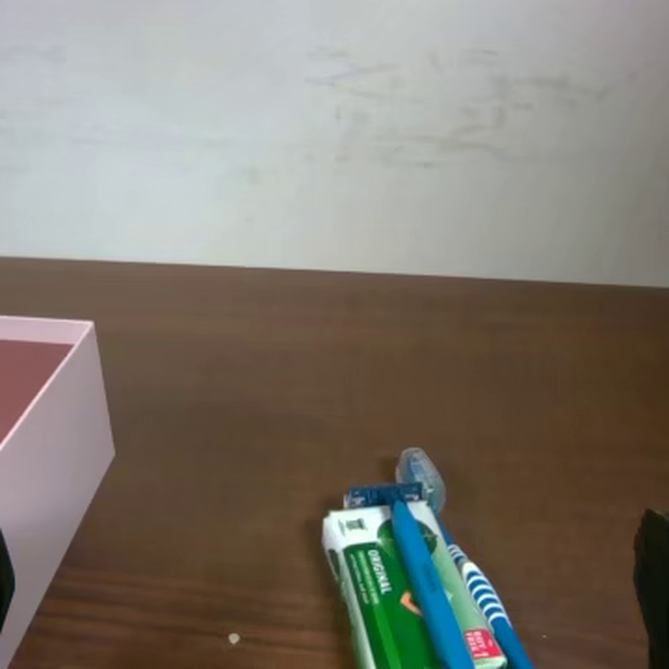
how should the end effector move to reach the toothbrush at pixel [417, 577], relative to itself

1.9 inches to the right, 5.0 inches down and 4.6 inches forward to get there.

